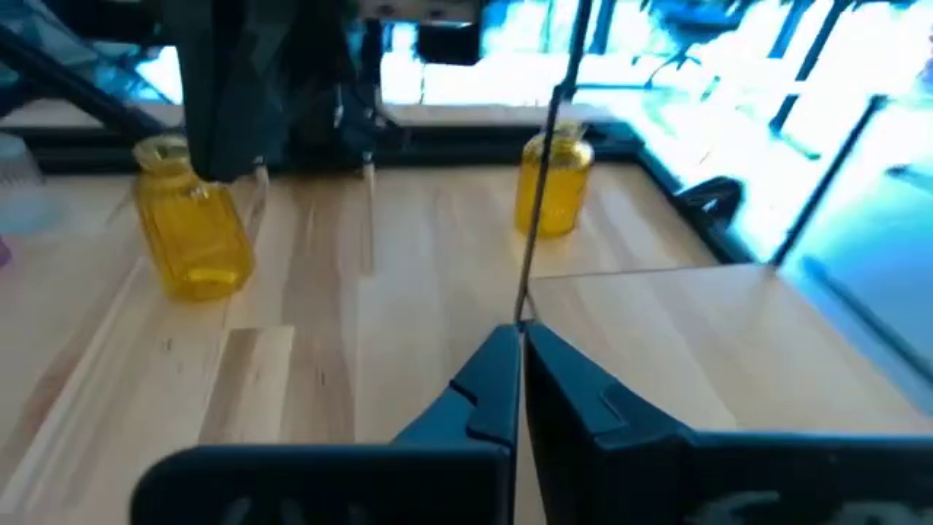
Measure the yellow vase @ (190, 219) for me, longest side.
about 11.8 centimeters
